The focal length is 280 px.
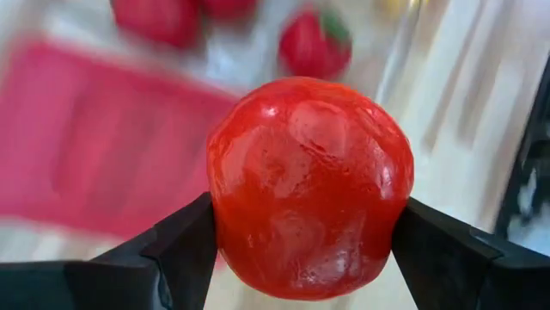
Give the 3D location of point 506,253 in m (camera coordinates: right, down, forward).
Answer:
(0.050, 0.021, 0.060)

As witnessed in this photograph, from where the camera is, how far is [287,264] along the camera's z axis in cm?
8.8

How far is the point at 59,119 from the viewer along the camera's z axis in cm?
24.7

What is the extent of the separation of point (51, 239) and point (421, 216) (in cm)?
29.9

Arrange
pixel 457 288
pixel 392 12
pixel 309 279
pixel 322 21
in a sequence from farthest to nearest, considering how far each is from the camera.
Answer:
pixel 392 12 → pixel 322 21 → pixel 309 279 → pixel 457 288

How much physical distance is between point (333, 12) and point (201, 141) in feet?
0.636

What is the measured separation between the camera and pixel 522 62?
0.327 metres

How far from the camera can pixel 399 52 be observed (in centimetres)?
30.3

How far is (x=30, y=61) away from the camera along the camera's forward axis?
0.249 m

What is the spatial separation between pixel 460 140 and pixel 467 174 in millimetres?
38

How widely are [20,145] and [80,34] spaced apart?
0.113 meters

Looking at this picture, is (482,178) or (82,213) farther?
(482,178)

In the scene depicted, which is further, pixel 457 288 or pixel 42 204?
pixel 42 204

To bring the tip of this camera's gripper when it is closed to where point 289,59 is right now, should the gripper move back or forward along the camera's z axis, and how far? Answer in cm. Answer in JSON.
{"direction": "forward", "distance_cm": 13.0}

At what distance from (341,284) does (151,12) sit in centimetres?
22.0

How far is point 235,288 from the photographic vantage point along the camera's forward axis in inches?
10.50

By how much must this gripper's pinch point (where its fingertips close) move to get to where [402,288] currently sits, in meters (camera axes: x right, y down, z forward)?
(0.122, 0.118, 0.182)

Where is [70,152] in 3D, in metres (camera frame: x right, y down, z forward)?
(-0.188, -0.005, 0.250)

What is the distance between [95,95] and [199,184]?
4.97 inches

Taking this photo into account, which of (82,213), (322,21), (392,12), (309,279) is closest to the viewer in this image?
(309,279)

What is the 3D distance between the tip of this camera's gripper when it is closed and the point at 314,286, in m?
0.030

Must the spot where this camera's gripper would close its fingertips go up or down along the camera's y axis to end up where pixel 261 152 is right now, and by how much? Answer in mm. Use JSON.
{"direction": "up", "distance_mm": 21}

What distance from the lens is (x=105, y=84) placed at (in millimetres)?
257

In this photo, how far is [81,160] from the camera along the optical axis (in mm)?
251

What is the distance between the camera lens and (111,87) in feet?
0.845

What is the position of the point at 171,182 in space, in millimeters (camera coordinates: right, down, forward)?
(-100, 23, 262)
